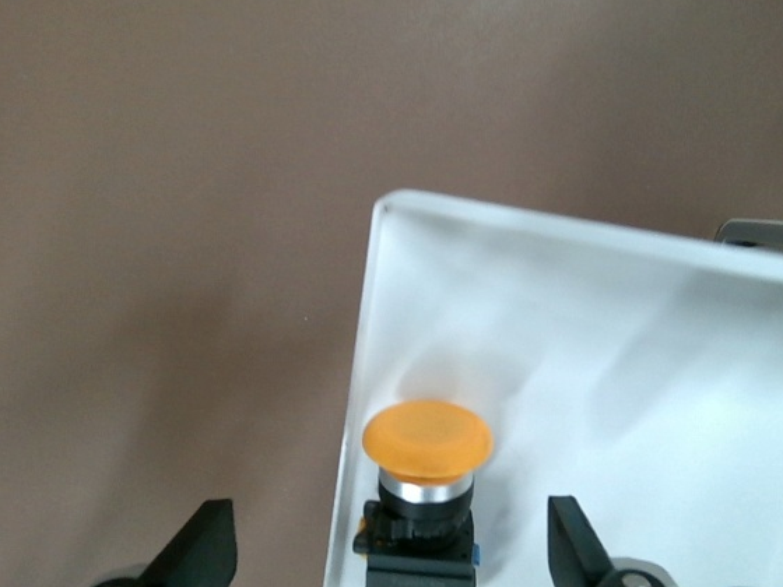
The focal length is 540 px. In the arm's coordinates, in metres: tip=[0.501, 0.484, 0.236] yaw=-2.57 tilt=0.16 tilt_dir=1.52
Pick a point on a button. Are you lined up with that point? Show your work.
Button: pixel (420, 520)
Going straight down, the gripper lands at: (394, 494)
Gap right in the picture ~ 0.008 m
Gap up in the picture ~ -0.009 m
Picture right, in the arm's axes = (cos(yaw), sin(yaw)) = (cos(-2.57), sin(-2.57)) = (-0.841, -0.541)
Picture up, in the arm's axes = (-sin(yaw), cos(yaw)) = (0.541, -0.841)
Move = gap right * picture right + gap up * picture up = 0.008 * (-0.841, -0.541) + (-0.009) * (0.541, -0.841) = (-0.012, 0.003) m
New position = tip + move = (0.501, 0.484) + (-0.012, 0.003) = (0.489, 0.487) m
Length of the move = sqrt((-0.012)**2 + 0.003**2) = 0.012 m
Lined up (within 0.02 m)? 0.012 < 0.02, so yes
